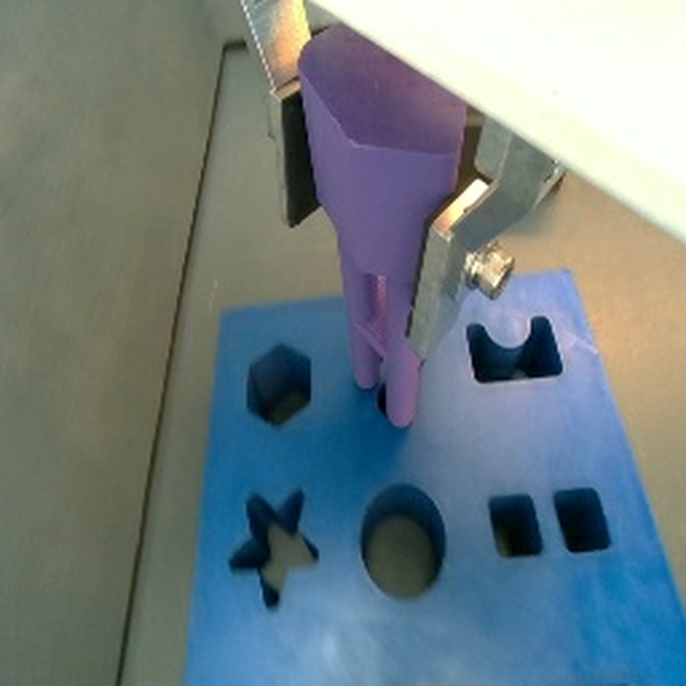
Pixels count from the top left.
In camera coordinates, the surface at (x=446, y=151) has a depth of 121 mm.
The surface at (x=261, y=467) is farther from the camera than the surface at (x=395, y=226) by 91 mm.
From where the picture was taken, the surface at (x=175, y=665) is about 242 mm away.
